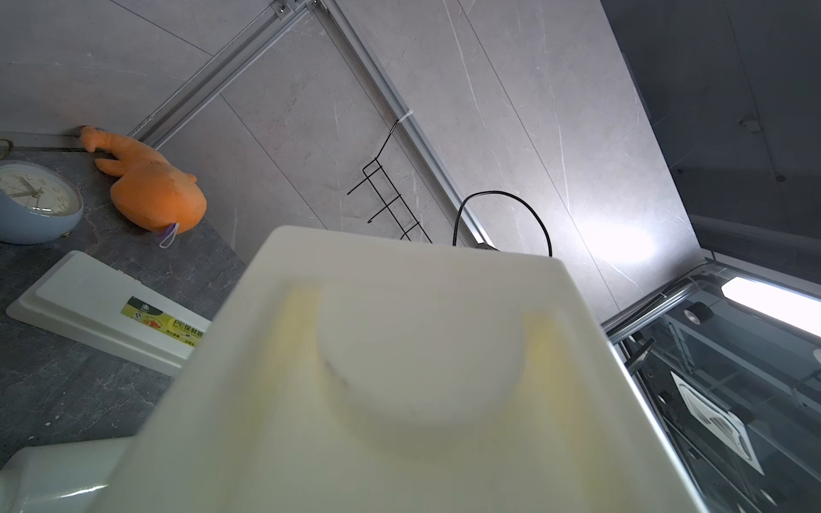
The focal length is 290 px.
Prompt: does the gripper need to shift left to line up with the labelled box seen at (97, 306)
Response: Yes.

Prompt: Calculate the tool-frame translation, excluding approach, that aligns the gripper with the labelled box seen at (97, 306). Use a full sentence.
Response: The in-plane displacement from the gripper axis to the labelled box seen at (97, 306) amounts to 37.0 centimeters left and 12.6 centimeters down.

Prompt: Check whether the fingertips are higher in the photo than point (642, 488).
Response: Yes.

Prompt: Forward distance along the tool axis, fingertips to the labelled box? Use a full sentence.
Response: Counting only the direction the gripper points, the labelled box is ahead of the jaw tips by 21.0 centimeters.

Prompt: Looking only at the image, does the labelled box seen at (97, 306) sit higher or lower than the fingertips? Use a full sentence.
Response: In the image, the labelled box seen at (97, 306) appears higher than the fingertips.

